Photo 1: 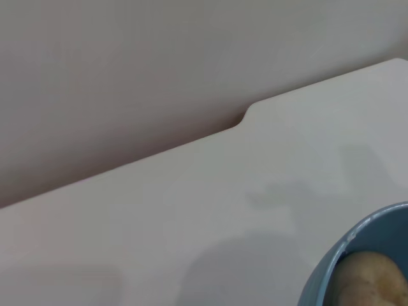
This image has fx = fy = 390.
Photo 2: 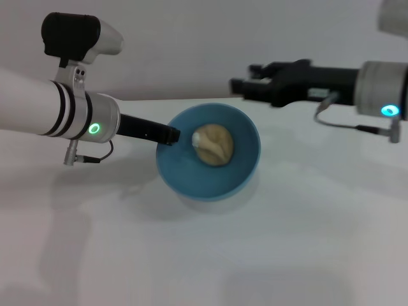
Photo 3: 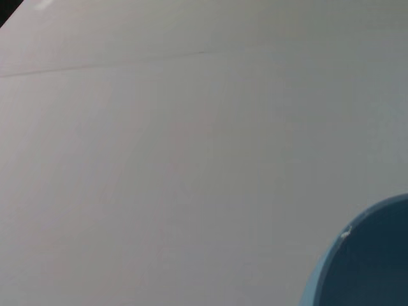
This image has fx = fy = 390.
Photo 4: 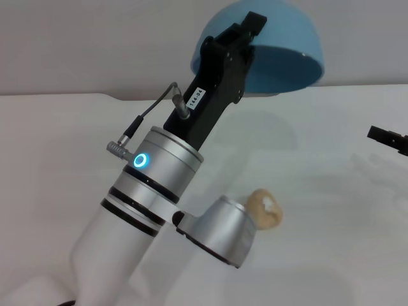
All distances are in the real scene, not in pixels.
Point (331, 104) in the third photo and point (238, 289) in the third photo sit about 24.4 centimetres from each other.
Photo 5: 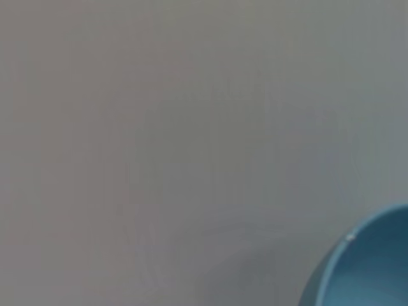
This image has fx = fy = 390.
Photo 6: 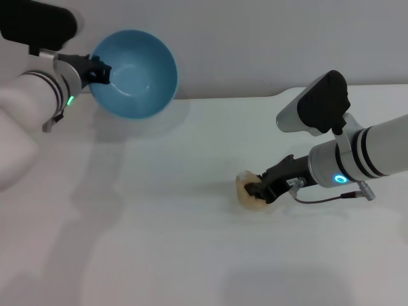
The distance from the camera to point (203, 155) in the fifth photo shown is 23.6 centimetres.
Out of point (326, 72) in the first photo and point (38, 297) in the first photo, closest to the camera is point (38, 297) in the first photo.
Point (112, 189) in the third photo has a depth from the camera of 44.6 centimetres.
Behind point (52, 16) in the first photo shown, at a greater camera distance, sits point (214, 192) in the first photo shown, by 13.0 centimetres.
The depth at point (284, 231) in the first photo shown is 37.7 centimetres.
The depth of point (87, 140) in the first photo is 37.1 centimetres.
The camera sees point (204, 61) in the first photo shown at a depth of 38.9 centimetres.
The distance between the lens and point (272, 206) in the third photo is 38.0 centimetres.
